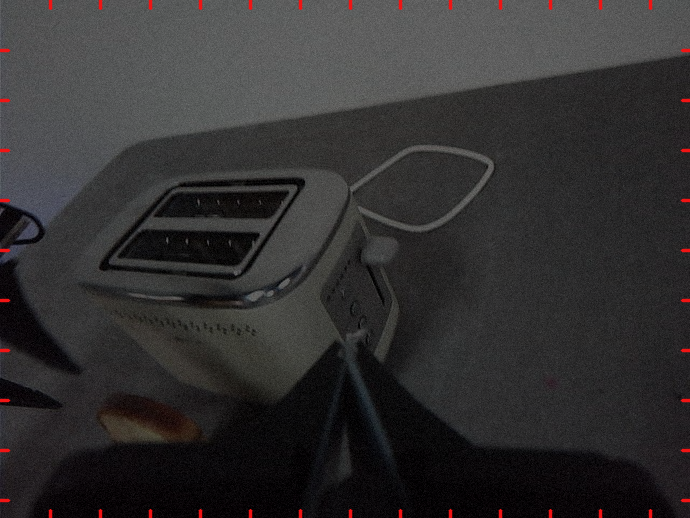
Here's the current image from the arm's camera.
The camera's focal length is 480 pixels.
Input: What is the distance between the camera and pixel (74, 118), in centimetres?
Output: I'd estimate 109.6 centimetres.
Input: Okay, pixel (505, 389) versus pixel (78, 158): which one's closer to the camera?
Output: Pixel (505, 389) sits closer.
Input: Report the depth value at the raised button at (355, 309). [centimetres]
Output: 39.6 centimetres from the camera.
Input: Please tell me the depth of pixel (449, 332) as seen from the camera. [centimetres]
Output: Approximately 47.5 centimetres.
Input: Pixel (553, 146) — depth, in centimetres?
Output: Depth: 61.8 centimetres.
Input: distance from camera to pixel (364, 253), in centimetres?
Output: Depth: 39.3 centimetres.
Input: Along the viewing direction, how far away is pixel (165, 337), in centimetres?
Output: Depth: 42.1 centimetres.
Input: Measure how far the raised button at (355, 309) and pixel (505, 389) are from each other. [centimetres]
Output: The distance is about 14.8 centimetres.
